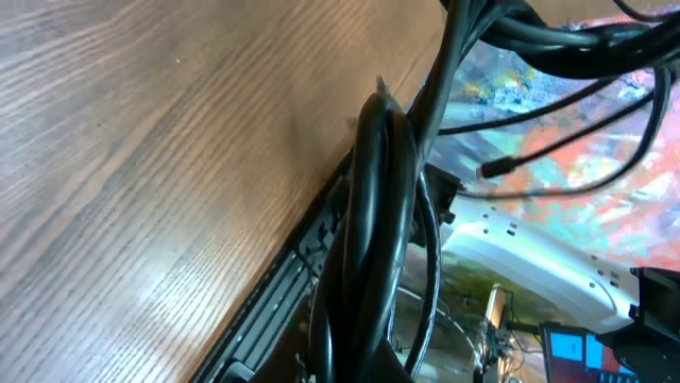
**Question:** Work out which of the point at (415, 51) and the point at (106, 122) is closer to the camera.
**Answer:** The point at (106, 122) is the nearer one.

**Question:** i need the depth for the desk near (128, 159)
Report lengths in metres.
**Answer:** Somewhere near 0.279 m.

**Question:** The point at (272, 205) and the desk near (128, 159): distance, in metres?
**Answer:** I get 0.163 m.

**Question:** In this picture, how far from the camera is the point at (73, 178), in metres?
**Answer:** Approximately 0.251 m.

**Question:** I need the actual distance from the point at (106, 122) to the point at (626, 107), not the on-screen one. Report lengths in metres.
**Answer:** Roughly 0.944 m in a straight line.

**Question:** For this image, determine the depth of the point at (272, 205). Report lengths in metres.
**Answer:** Estimated at 0.405 m.

